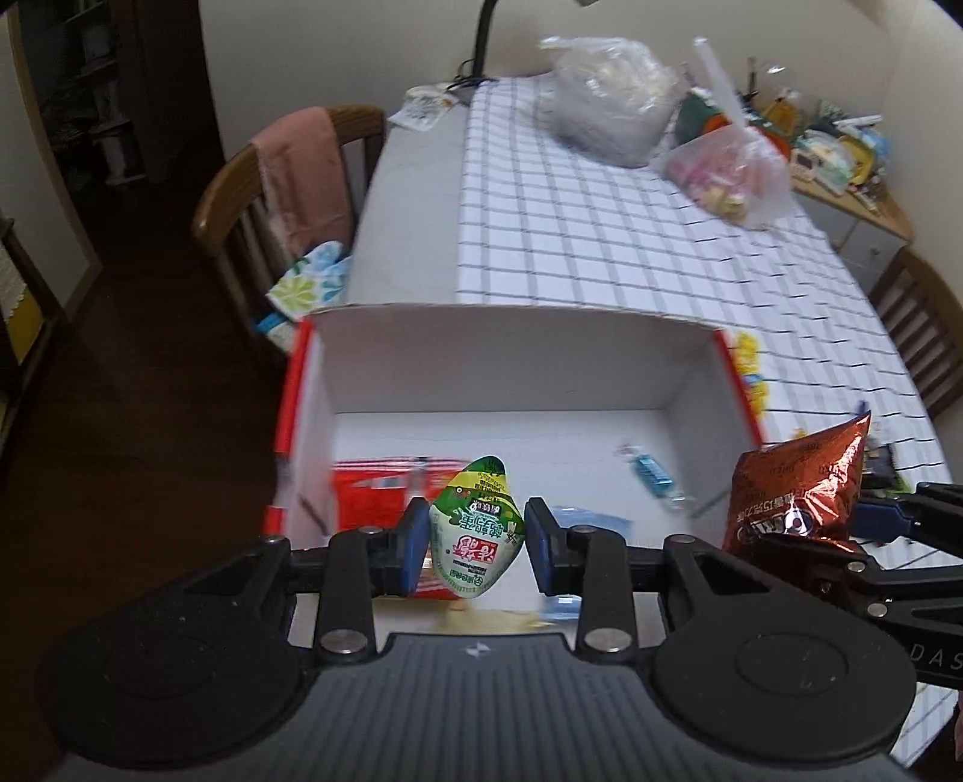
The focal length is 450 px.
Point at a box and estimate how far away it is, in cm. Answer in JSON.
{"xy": [549, 389], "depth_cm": 32.7}
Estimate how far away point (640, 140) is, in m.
0.581
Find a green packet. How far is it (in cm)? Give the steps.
Pixel: (476, 522)
Edges: (454, 476), (493, 583)
Apparent span = sqrt((493 - 454)^2 + (583 - 476)^2) = 114 px
Real span: about 3.7 cm
Distance from the camera = focal length * real span / apparent span = 450 * 3.7 / 114 = 14.6 cm
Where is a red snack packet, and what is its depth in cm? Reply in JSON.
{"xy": [797, 487], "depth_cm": 14.1}
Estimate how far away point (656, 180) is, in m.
0.602
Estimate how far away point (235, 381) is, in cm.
116.9
